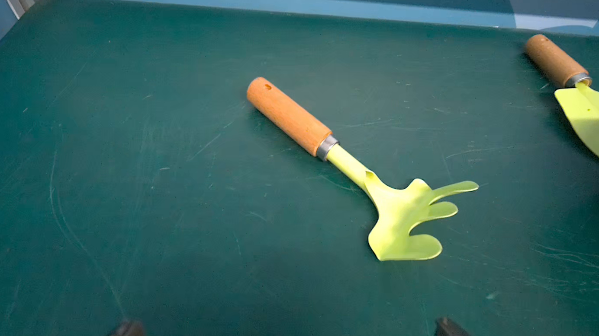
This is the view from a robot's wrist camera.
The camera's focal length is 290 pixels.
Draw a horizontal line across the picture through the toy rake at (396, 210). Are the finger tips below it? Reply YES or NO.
YES

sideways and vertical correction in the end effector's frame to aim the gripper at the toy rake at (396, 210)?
6.7 cm right, 2.4 cm down

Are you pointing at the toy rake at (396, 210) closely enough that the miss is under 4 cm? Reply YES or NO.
NO

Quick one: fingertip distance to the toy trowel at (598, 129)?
About 32.1 cm

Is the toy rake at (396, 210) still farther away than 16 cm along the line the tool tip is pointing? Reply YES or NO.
NO

